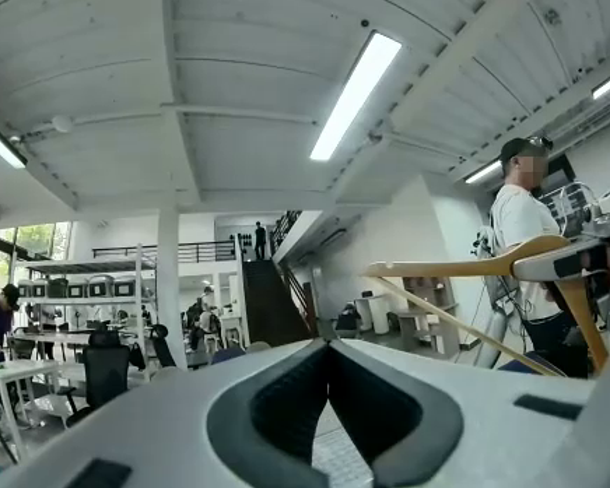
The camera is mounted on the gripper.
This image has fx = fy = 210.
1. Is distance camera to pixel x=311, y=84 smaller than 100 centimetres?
no
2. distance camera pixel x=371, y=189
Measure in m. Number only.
3.447
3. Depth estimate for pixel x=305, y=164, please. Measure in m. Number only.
2.598
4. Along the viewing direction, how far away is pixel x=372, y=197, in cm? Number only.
357.9
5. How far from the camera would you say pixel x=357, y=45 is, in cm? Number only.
113.5
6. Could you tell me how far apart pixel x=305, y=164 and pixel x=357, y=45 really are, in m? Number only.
1.557
